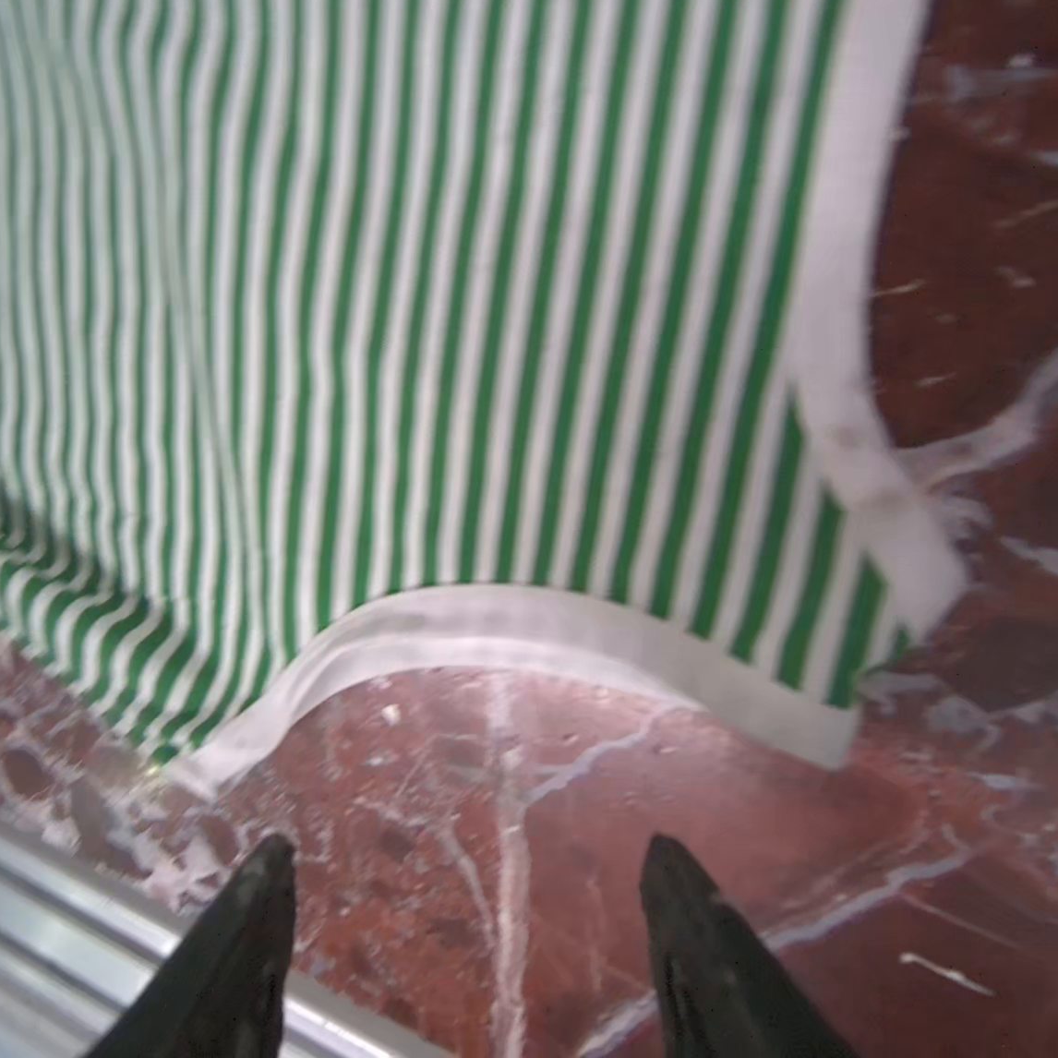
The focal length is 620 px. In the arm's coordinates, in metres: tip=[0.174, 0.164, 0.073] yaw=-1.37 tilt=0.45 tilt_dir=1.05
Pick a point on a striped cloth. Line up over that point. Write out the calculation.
Striped cloth: at (228, 294)
Spot straight below the gripper: (545, 676)
Gap right in the picture ≈ -0.086 m
Gap up in the picture ≈ 0.090 m
Picture right, in the arm's axes = (cos(yaw), sin(yaw)) = (cos(-1.37), sin(-1.37)) = (0.199, -0.980)
Picture up, in the arm's axes = (-sin(yaw), cos(yaw)) = (0.980, 0.199)
Move = gap right * picture right + gap up * picture up = -0.086 * (0.199, -0.980) + 0.090 * (0.980, 0.199) = (0.071, 0.102) m
Target = tip + move = (0.174, 0.164) + (0.071, 0.102) = (0.245, 0.266) m
Length of the move = sqrt(0.071^2 + 0.102^2) = 0.124 m
Already lined up (within 0.02 m)? 0.124 >= 0.02, so no
